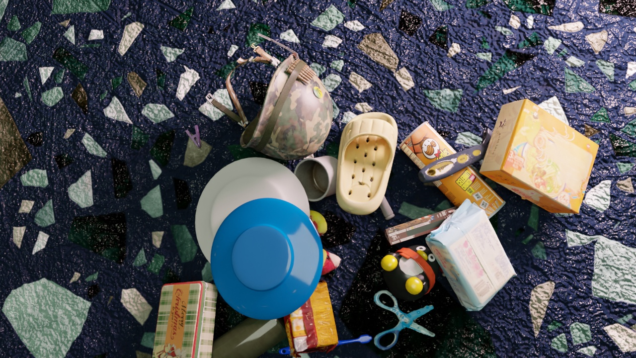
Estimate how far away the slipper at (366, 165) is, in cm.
86.4
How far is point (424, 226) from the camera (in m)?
0.874
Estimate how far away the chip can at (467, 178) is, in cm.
89.2
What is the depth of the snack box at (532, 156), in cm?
85.9
